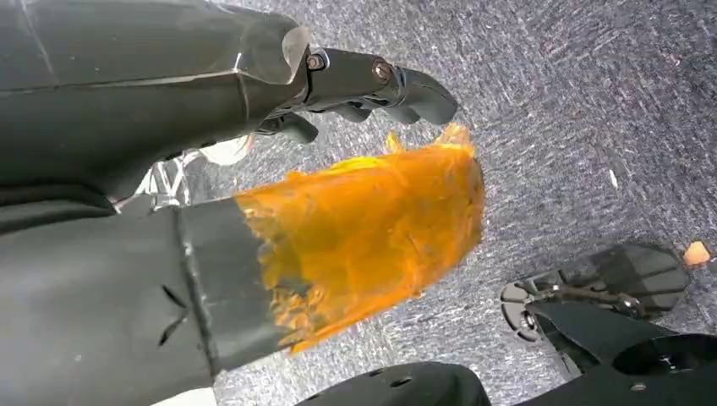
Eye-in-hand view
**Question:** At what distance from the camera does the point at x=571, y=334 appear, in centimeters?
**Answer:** approximately 26.2 cm

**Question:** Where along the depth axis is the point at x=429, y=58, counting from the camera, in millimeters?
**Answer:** approximately 619 mm

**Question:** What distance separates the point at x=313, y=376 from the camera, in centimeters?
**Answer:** approximately 82.4 cm

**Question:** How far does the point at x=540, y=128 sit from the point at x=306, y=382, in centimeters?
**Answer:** approximately 71.4 cm

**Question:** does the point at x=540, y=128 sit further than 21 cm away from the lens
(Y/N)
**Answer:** Y

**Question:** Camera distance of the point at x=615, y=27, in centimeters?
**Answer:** approximately 45.5 cm

